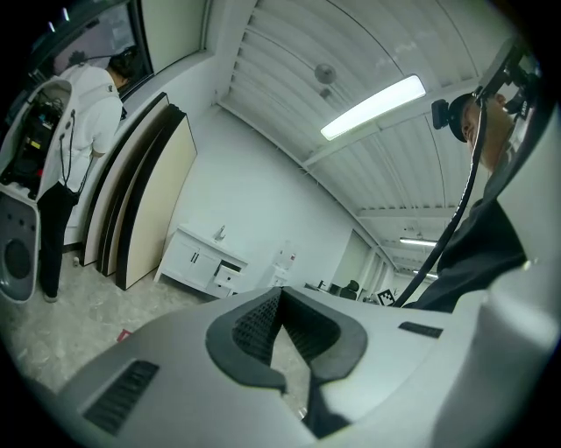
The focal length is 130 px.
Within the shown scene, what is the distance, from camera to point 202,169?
6.048ft

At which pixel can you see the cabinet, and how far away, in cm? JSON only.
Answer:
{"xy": [200, 258], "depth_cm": 145.3}

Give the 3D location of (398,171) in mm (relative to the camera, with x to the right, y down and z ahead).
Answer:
(1850, -814, 1615)

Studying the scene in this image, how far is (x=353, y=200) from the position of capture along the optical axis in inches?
118.16

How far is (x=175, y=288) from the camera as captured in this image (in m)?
1.364

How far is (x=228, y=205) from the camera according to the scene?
2.053 meters

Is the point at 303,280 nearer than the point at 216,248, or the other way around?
the point at 216,248

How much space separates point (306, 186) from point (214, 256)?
2156 millimetres

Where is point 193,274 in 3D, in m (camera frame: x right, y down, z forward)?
(-1.089, 0.636, 1.411)

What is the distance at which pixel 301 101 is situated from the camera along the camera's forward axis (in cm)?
144.3

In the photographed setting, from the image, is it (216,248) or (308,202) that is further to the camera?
(308,202)

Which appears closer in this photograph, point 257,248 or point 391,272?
point 257,248

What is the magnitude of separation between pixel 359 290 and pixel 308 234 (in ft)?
10.145

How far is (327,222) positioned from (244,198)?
1.928m

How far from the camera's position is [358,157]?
1.854 meters

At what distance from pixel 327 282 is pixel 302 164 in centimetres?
279.6

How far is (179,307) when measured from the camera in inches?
43.33

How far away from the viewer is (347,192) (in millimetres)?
2850
